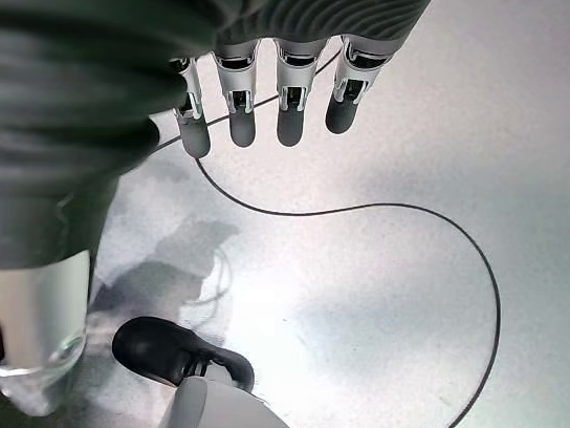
The distance from the camera to the surface at (161, 189) is 47.8cm.
The distance from the camera to the surface at (495, 42) is 66.5cm.
The distance from the camera to the surface at (523, 258) is 57.4cm.
The distance from the camera to the surface at (538, 290) is 56.5cm.
The distance from the camera to the surface at (514, 171) is 60.8cm.
The distance from the camera to the surface at (172, 341) is 39.8cm.
The range from the camera to the surface at (293, 397) is 45.3cm.
